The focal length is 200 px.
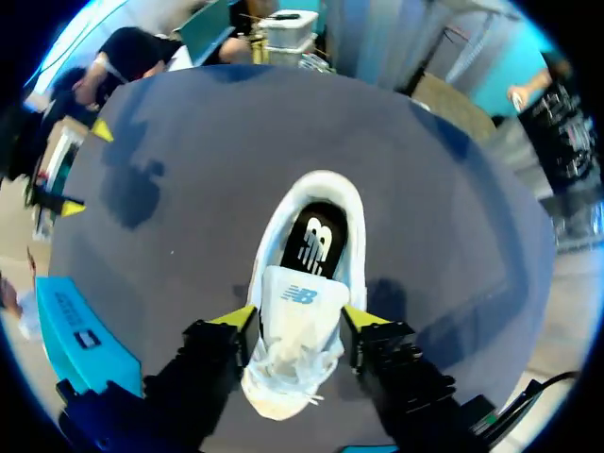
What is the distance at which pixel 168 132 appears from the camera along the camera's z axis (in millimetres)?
286

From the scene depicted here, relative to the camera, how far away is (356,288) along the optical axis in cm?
14.9

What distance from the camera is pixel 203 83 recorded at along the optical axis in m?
0.30

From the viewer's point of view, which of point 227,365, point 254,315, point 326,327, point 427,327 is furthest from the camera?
point 427,327

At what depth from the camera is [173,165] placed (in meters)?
0.27

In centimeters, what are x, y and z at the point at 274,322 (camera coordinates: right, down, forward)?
(-1.9, 6.7, 13.6)

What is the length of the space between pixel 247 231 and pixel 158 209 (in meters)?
0.17

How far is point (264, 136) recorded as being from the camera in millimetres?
273

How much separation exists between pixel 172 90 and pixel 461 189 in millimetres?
637

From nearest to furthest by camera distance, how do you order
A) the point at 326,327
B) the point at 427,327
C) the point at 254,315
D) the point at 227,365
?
the point at 227,365 → the point at 254,315 → the point at 326,327 → the point at 427,327

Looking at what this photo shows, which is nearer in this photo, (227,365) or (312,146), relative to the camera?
(227,365)

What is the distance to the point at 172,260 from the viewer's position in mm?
248

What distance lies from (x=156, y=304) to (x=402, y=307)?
0.36 meters

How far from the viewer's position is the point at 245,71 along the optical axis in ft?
0.99

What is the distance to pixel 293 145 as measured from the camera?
269mm

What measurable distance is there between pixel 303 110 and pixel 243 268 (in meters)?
0.26

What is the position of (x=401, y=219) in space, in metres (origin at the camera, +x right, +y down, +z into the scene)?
(0.138, -0.016, 0.248)

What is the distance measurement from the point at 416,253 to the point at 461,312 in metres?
0.14

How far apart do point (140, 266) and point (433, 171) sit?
50.3 cm

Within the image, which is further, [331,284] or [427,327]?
[427,327]

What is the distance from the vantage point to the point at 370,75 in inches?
18.67

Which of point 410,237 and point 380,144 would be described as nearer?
point 410,237

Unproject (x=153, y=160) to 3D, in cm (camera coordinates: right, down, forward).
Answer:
(-27.1, -12.9, 27.7)
